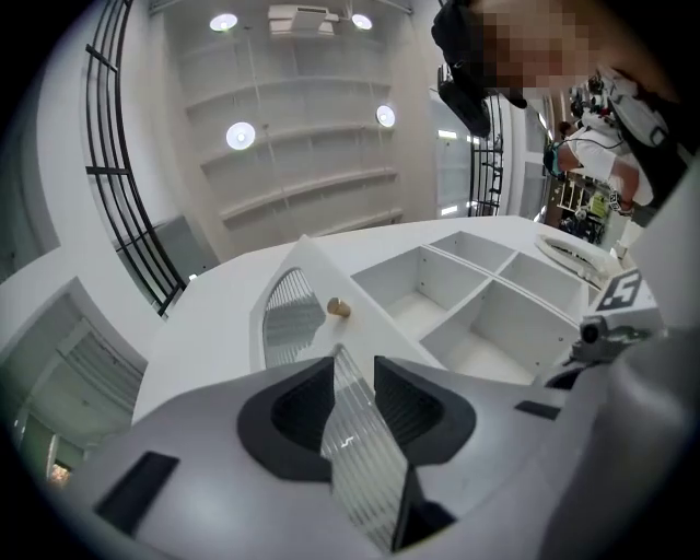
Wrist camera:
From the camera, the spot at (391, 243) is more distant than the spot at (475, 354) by 86 centimetres.
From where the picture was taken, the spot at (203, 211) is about 249 centimetres away.
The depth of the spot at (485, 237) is 64 centimetres.
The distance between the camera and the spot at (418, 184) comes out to 448 centimetres.
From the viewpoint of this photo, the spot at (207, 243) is 246 centimetres away.
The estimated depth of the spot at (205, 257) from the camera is 255 centimetres.
